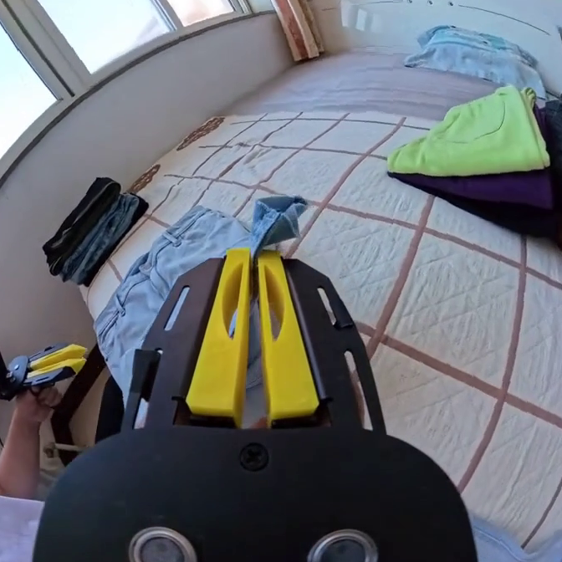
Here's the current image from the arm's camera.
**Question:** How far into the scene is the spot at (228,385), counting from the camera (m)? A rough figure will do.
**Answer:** roughly 0.06 meters

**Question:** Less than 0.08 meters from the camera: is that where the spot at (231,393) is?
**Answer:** yes

